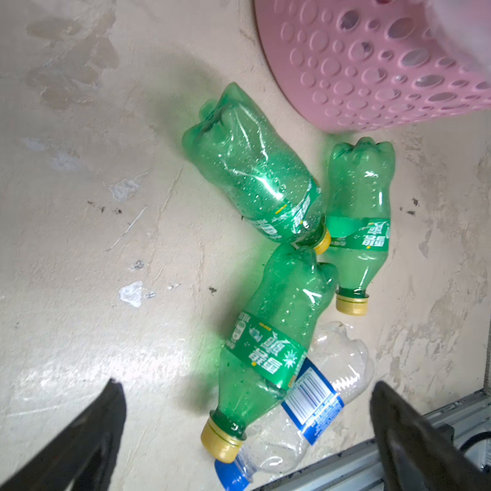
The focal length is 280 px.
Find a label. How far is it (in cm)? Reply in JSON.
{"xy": [259, 343], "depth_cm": 20.1}
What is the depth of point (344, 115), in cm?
24.2
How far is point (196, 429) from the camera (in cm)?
23.3
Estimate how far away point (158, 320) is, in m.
0.212
